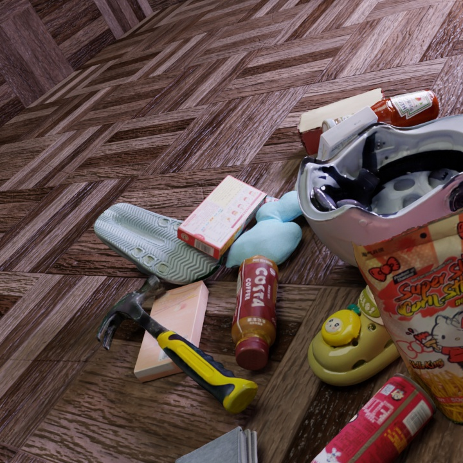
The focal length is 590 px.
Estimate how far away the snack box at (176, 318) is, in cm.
85.2
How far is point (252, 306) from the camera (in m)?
0.753
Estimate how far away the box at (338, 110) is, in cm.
110.0
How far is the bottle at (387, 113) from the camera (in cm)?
100.4
